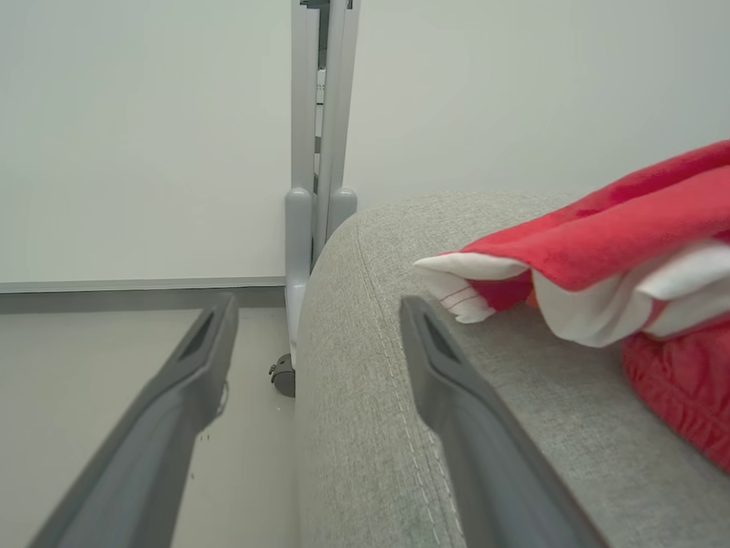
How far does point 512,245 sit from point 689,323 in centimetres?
5.3

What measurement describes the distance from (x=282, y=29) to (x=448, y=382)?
1.721 ft

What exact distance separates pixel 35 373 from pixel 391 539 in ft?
2.05

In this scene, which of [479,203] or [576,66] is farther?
[576,66]

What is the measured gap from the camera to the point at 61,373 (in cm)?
53.8

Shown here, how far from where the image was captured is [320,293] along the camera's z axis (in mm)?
306

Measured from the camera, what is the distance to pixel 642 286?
0.12 metres

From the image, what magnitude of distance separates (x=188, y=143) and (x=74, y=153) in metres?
0.16

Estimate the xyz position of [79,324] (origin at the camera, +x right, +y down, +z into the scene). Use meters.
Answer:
(-0.481, 0.087, 0.620)

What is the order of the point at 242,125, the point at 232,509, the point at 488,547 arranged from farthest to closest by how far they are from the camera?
1. the point at 242,125
2. the point at 232,509
3. the point at 488,547

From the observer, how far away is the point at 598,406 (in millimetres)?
161

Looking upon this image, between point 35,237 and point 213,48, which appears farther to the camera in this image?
point 35,237

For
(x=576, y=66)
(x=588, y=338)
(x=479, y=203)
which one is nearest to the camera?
(x=588, y=338)

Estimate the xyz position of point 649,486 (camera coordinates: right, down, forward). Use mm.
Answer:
(87, 66, 137)

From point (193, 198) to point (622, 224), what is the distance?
0.56m

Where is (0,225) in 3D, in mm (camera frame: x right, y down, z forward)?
(-540, -72, 521)

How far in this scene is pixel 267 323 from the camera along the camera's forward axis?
26.70 inches

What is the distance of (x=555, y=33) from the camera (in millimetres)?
555

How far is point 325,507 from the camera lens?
0.19 metres

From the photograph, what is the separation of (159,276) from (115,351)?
13.5 centimetres

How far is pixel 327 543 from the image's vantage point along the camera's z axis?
182 mm

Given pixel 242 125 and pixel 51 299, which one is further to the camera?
pixel 51 299

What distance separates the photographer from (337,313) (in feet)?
0.87
